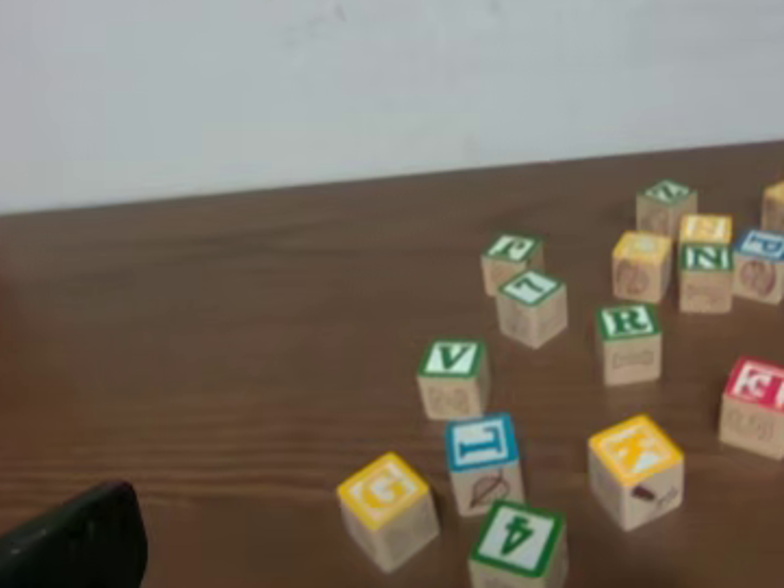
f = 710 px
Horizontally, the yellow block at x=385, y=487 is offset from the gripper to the left.
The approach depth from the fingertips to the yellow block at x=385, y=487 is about 0.157 m.
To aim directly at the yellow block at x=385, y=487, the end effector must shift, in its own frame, down.
